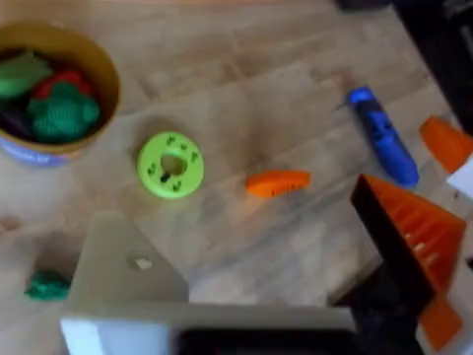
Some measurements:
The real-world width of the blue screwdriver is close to 55 mm.
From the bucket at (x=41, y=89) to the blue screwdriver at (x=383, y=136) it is 614 mm.
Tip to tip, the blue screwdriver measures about 219 mm.
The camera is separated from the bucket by 374 mm.
